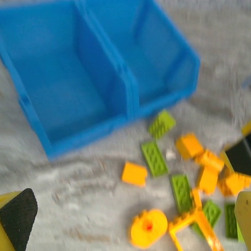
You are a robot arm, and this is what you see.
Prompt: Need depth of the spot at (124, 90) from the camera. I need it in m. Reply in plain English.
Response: The camera sees the spot at (124, 90) at a depth of 0.319 meters.

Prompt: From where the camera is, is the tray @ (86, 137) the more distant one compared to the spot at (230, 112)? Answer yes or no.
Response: No.

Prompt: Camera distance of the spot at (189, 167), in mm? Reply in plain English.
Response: From where the picture was taken, the spot at (189, 167) is about 404 millimeters away.

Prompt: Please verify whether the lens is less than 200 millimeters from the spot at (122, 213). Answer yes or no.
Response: No.

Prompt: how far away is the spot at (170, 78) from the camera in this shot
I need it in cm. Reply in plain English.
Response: The spot at (170, 78) lies at roughly 44.9 centimeters from the camera.

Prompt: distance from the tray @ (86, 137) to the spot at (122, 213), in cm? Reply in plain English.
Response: The real-world distance between the tray @ (86, 137) and the spot at (122, 213) is approximately 14.2 centimeters.

